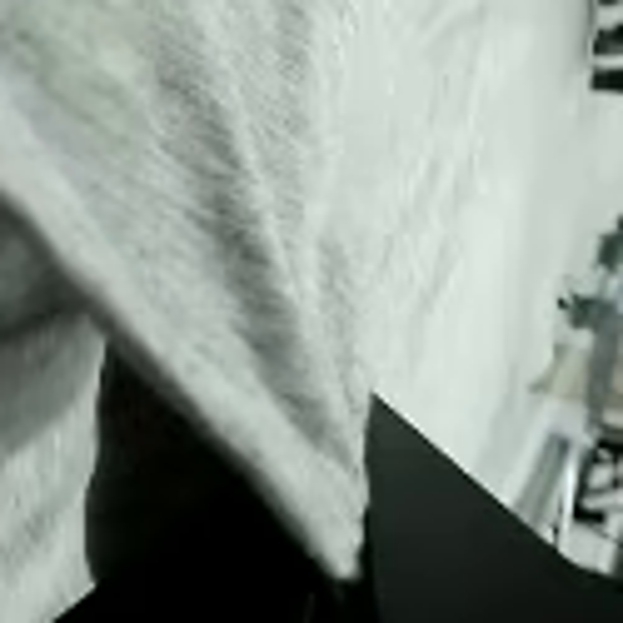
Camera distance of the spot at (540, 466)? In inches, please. 33.7 inches.
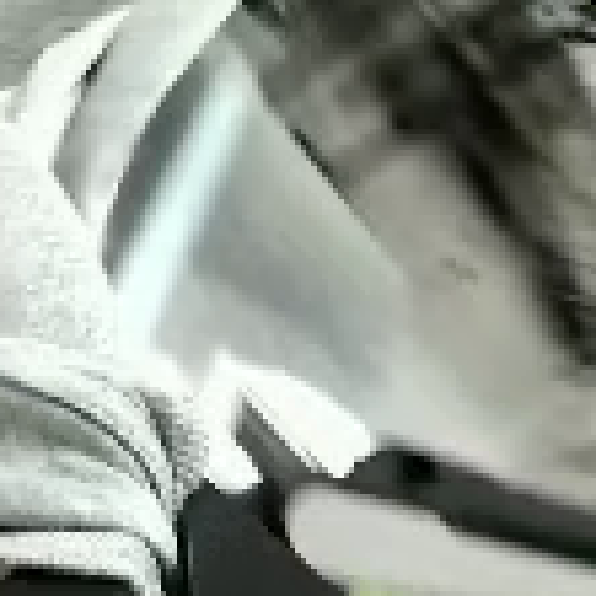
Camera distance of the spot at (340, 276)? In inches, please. 46.7 inches.
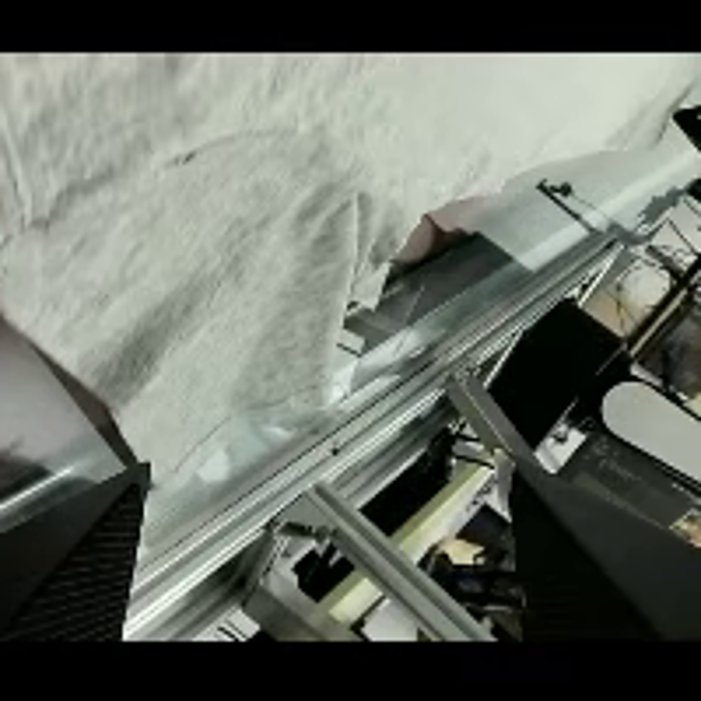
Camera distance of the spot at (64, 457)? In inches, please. 12.7 inches.
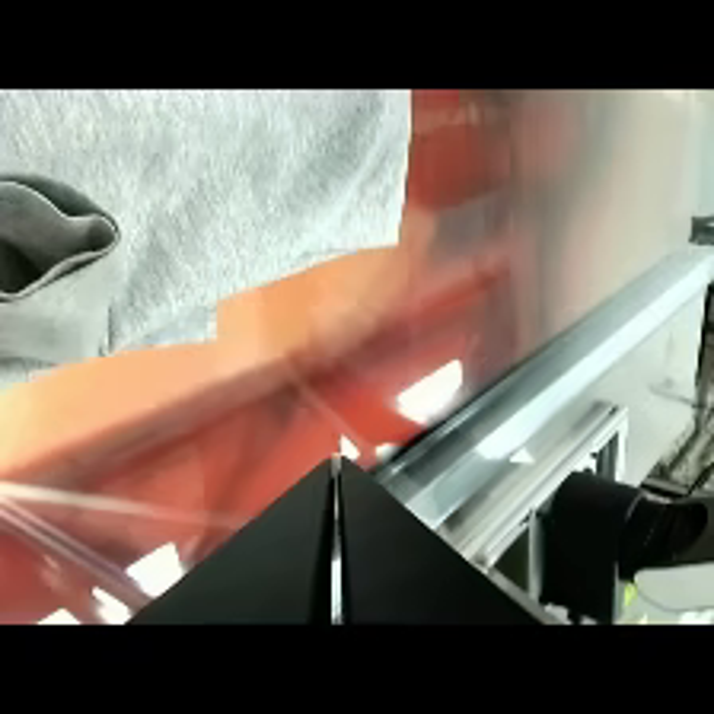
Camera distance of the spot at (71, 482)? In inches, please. 13.5 inches.
